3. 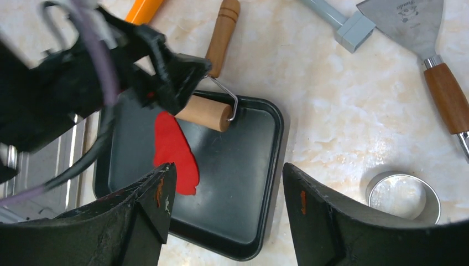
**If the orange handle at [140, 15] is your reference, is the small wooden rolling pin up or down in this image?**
down

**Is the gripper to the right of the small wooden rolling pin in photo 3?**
Yes.

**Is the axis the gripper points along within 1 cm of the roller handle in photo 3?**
No.

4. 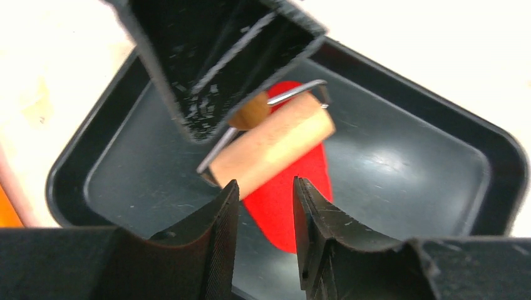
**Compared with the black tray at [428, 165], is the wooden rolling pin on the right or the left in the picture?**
left

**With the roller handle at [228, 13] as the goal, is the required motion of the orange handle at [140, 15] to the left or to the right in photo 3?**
right

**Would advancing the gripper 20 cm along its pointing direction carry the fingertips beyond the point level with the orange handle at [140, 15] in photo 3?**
No.

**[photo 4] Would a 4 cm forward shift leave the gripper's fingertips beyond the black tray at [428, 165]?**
No.

